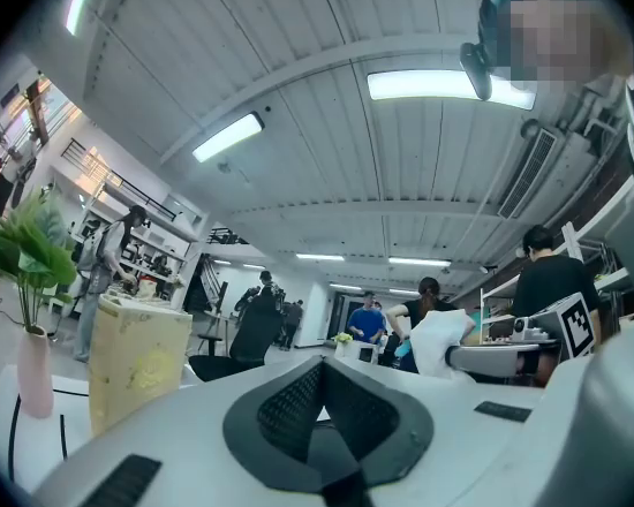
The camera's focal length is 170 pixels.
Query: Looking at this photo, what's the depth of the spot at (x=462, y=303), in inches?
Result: Close to 159.3 in.
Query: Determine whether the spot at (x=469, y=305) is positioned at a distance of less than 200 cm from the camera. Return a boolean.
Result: false
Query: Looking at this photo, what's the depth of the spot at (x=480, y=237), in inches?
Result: Roughly 97.1 in.
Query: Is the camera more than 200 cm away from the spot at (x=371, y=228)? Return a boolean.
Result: true
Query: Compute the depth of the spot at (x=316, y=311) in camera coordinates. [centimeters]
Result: It's about 473.2 cm away.
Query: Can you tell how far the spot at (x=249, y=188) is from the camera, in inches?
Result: Looks like 117.9 in.
